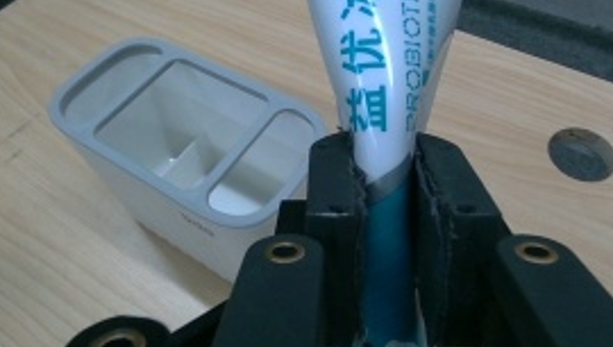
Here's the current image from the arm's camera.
Query: Say the depth of the toothpaste tube @ [380, 17]. (in centimetres) Reply in plain English.
Result: Estimated at 8.7 centimetres.
Query: Of the surface at [39, 28] and the surface at [598, 218], which one is farther from the camera? Reply in plain English.
Result: The surface at [39, 28] is farther.
Query: Check if the surface at [141, 232] is closer to camera than the surface at [346, 73].
Result: No.
